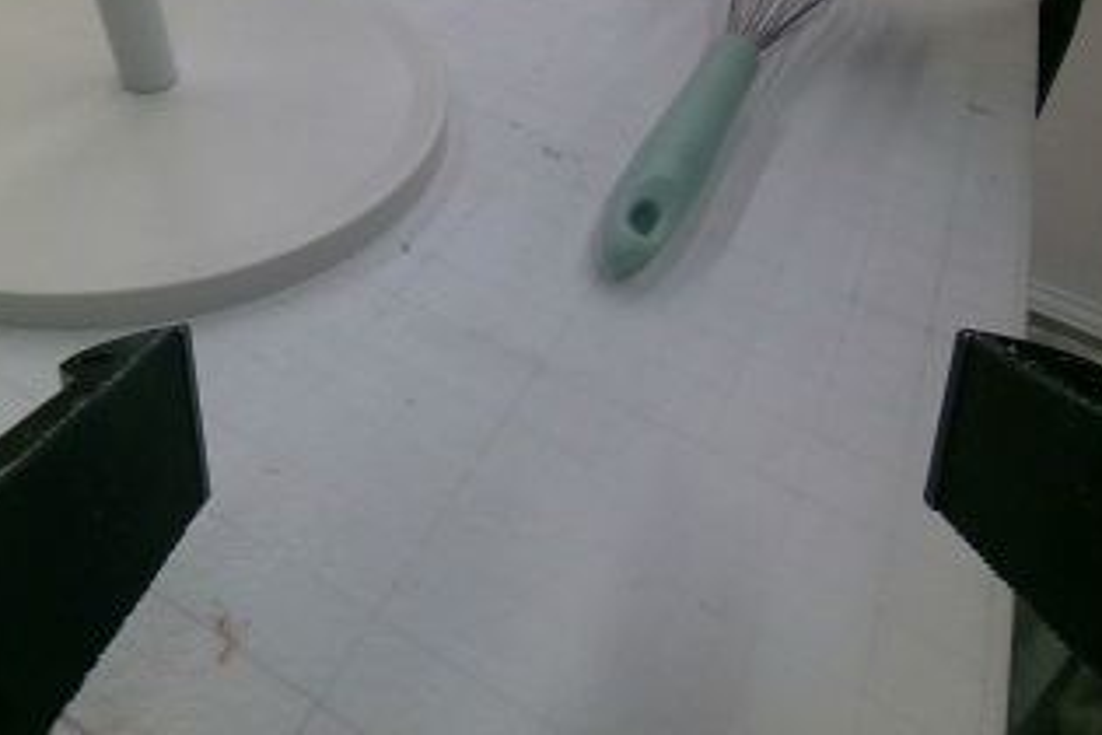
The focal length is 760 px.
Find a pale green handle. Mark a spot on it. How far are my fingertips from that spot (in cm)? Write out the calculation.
Where the fingertips would meet: pixel (554, 365), depth ~ 11.4 cm
Pale green handle: pixel (673, 166), depth ~ 23.8 cm
Forward = object depth - fingertip depth = 23.8 - 11.4 = 12.4 cm
Right of the fingertips ~ 4.8 cm
Down from the fingertips ~ -5.4 cm
Distance = sqrt(forward**2 + right**2 + down**2) = sqrt(12.4**2 + 4.8**2 + (-5.4)**2) = 14.4 cm
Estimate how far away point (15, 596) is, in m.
0.06
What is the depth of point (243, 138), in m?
0.25
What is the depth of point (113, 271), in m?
0.20
